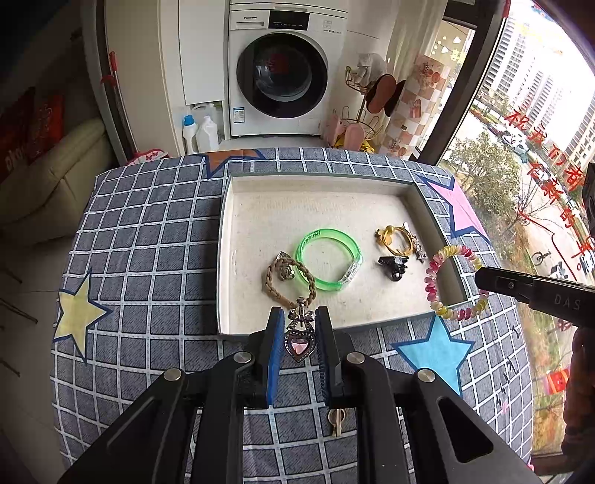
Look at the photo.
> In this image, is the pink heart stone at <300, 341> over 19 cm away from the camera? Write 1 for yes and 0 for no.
0
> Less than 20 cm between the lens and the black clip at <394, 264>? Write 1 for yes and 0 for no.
0
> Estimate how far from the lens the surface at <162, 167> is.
32.9 cm.
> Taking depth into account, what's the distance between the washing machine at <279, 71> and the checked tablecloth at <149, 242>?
107.6 cm.
